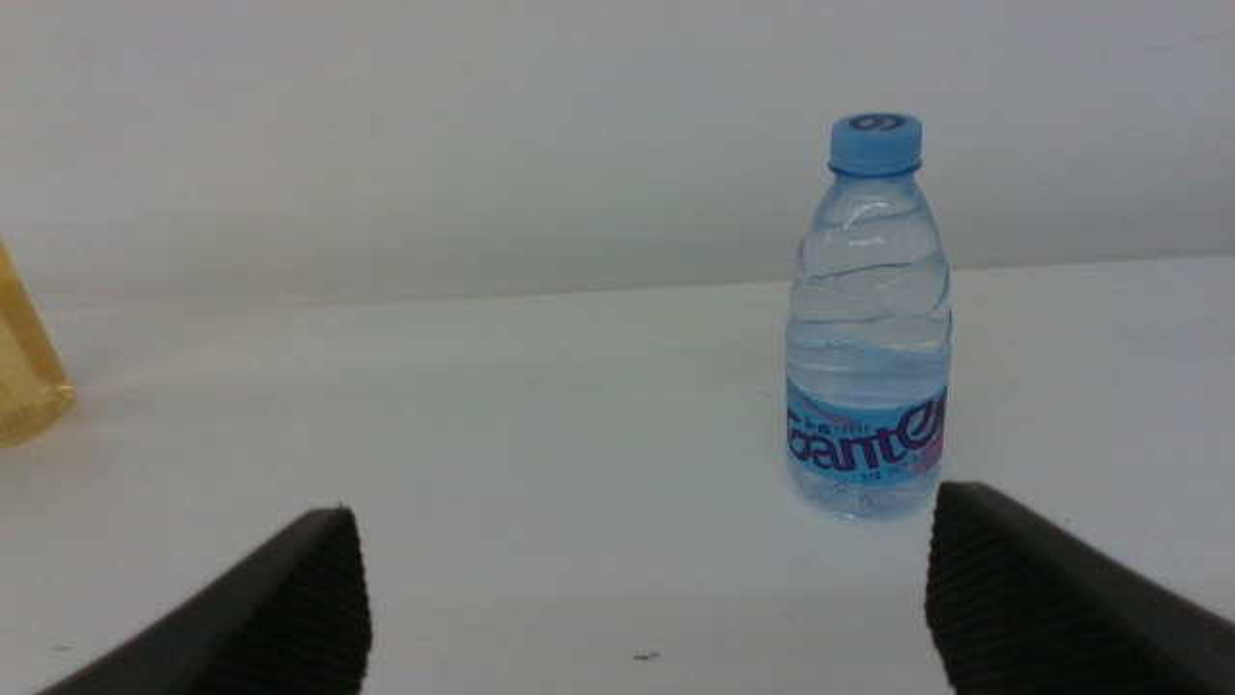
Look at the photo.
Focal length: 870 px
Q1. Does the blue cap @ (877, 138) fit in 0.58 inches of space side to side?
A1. Nope

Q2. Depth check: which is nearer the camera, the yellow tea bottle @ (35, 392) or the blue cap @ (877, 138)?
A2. The blue cap

